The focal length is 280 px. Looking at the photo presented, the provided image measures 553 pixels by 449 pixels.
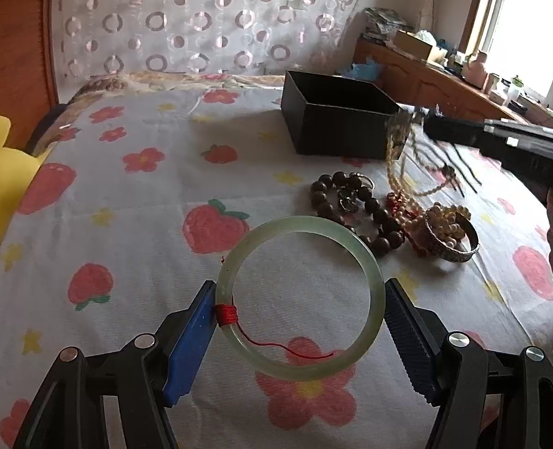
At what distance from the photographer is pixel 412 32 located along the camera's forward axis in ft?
5.468

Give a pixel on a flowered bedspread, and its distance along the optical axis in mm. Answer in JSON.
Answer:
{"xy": [141, 220], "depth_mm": 199}

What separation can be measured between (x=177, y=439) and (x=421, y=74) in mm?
1953

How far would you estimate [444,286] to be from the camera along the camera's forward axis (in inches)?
7.33

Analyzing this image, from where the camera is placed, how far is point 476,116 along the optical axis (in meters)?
1.150

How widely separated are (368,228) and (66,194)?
0.883 ft

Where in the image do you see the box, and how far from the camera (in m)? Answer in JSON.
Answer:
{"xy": [340, 119], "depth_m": 0.262}

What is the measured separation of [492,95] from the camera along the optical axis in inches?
42.57

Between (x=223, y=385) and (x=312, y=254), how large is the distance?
108mm

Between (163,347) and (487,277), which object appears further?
(487,277)

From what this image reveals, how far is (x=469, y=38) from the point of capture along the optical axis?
1324 millimetres

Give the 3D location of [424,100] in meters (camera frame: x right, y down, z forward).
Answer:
(0.911, -0.773, 1.477)

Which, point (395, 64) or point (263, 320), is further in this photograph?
point (395, 64)

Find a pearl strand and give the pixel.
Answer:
(390, 170)

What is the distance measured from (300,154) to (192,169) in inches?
4.44

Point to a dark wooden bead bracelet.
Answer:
(348, 197)

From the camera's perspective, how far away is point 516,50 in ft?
3.575

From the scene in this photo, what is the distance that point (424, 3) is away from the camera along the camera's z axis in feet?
4.710

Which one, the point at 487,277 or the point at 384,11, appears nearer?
the point at 487,277

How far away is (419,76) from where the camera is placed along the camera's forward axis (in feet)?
4.782

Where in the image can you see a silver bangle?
(449, 239)

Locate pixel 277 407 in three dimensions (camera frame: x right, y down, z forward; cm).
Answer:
(-0.1, 9.2, 12.1)

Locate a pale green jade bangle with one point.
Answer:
(300, 298)
